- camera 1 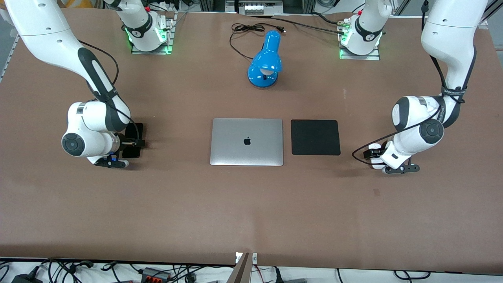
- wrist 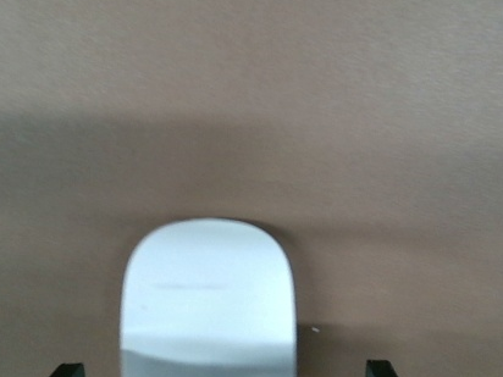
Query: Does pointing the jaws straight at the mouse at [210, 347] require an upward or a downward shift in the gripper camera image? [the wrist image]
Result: up
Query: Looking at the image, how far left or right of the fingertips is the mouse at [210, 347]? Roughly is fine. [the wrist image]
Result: 6 mm to the left
